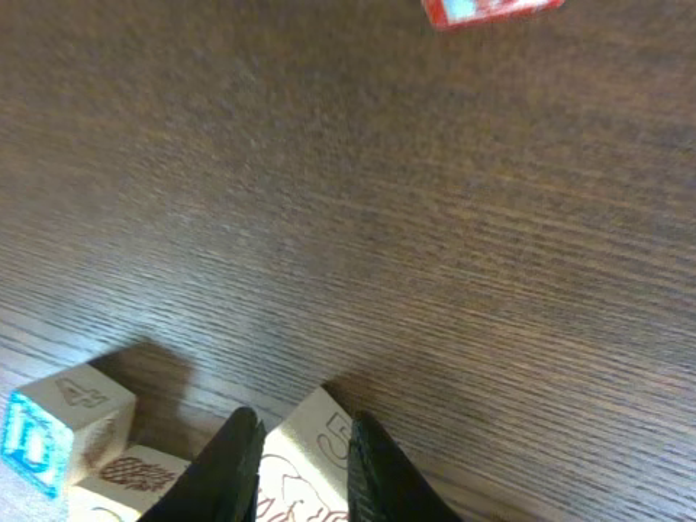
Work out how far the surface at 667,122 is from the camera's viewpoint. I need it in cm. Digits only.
11.5
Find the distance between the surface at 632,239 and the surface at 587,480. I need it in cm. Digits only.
6.3
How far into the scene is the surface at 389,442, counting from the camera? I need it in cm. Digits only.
7.8
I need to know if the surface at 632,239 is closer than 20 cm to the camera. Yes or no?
Yes.
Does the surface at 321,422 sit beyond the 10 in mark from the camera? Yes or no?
No.
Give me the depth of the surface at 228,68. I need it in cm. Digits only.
14.6
